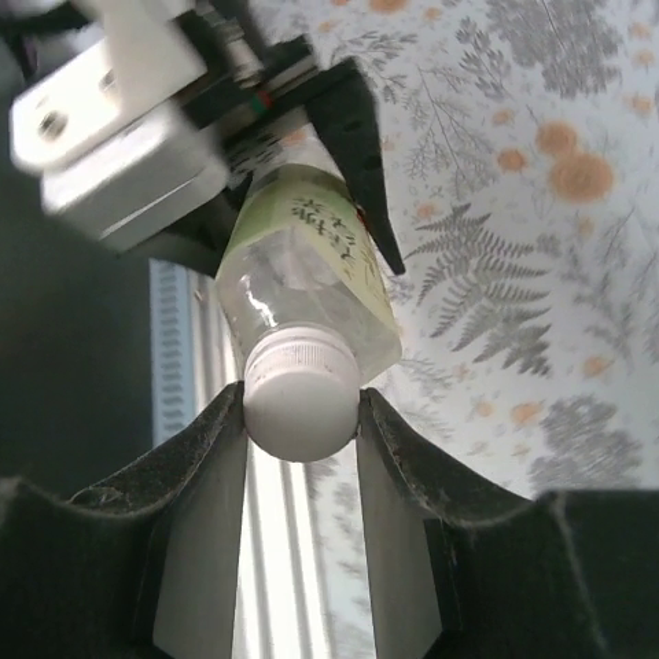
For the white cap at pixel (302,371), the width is 0.03 meters.
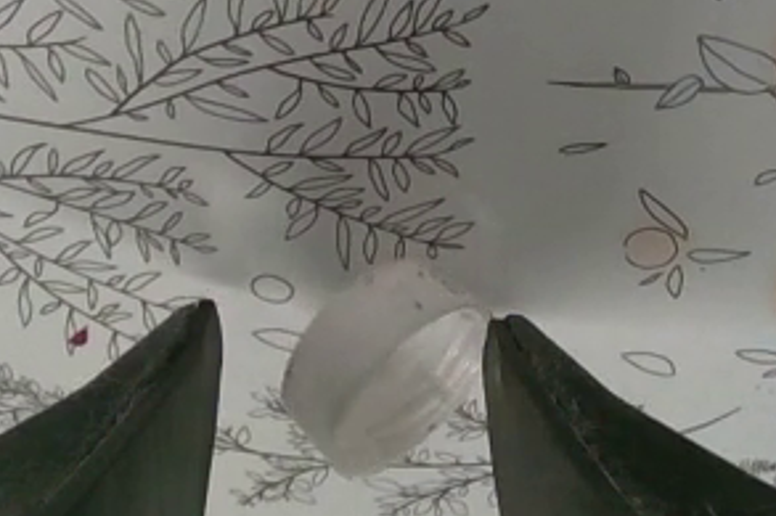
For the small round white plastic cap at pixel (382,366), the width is 0.03 meters.
